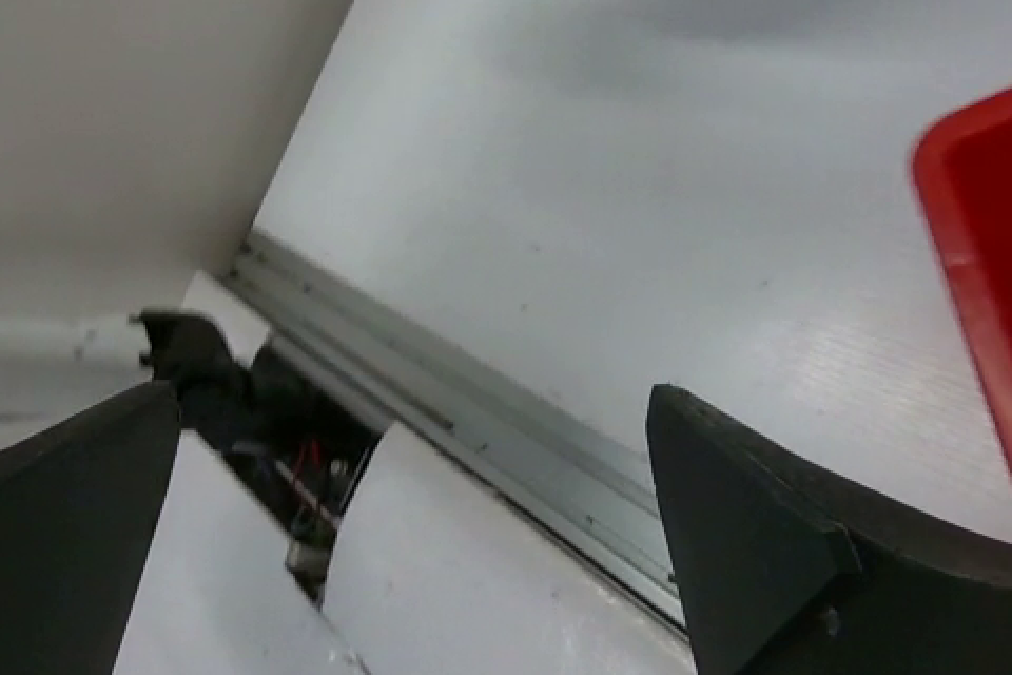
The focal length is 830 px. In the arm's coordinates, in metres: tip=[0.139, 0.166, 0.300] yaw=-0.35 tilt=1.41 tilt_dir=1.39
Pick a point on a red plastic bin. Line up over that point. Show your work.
Red plastic bin: pixel (1004, 171)
Spot straight below the gripper: (947, 572)
Error right in the picture ≈ 0.070 m
Error up in the picture ≈ 0.126 m
Picture right, in the arm's axes = (cos(yaw), sin(yaw)) = (cos(-0.35), sin(-0.35)) = (0.939, -0.343)
Picture up, in the arm's axes = (-sin(yaw), cos(yaw)) = (0.343, 0.939)
Move = error right × picture right + error up × picture up = 0.070 × (0.939, -0.343) + 0.126 × (0.343, 0.939) = (0.109, 0.094) m
Goal = tip + move = (0.139, 0.166) + (0.109, 0.094) = (0.248, 0.260) m
Distance to move = √(0.109² + 0.094²) = 0.144 m
Lined up before the move (within 0.02 m)? 0.144 ≥ 0.02, so no
